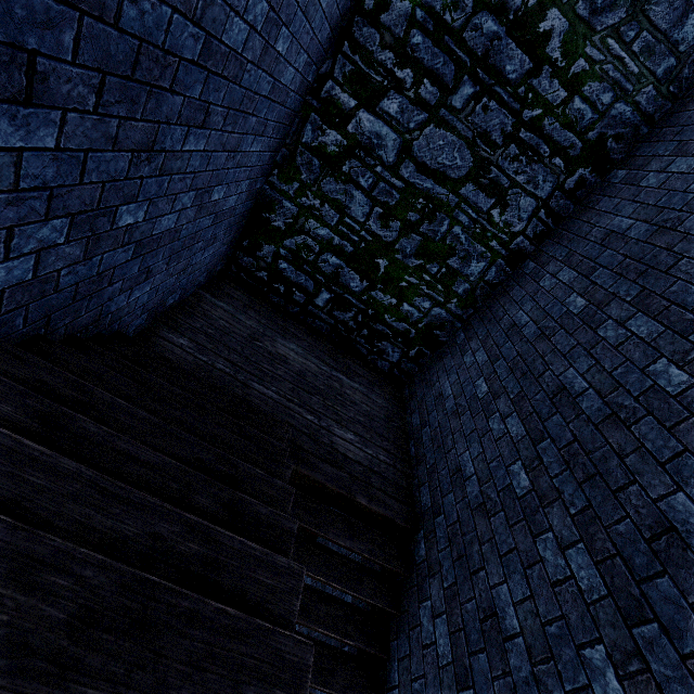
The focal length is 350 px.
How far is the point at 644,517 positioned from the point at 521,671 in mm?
1405

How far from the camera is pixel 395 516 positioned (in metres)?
4.12

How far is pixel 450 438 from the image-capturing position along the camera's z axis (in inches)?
183

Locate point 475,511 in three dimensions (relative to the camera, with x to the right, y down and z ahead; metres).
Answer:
(1.34, 1.72, 3.62)

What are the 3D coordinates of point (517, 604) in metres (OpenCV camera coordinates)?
(1.35, 2.04, 2.75)

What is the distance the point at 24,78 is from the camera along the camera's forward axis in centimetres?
129

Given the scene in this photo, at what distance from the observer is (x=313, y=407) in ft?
15.8

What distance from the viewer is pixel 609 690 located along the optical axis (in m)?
2.04

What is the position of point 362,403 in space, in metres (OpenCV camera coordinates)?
(0.25, 0.91, 5.56)

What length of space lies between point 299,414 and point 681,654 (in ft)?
12.1

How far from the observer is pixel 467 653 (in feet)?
9.46

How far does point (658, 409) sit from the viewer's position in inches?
104

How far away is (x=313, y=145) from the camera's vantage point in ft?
16.4

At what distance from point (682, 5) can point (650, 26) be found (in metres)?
0.33

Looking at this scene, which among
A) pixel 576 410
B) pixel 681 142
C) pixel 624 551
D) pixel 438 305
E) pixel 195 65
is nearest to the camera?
pixel 195 65

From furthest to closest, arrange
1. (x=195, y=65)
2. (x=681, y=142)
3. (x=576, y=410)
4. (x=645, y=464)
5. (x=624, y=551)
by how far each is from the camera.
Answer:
(x=681, y=142)
(x=576, y=410)
(x=645, y=464)
(x=624, y=551)
(x=195, y=65)

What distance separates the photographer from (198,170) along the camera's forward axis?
3045mm

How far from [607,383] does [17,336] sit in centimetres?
447

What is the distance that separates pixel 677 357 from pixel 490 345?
236 centimetres

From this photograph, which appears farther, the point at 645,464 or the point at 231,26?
the point at 645,464

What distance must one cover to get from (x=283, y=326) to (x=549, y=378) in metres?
3.98

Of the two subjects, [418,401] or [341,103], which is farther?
[418,401]

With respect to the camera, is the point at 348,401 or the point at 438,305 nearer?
the point at 348,401
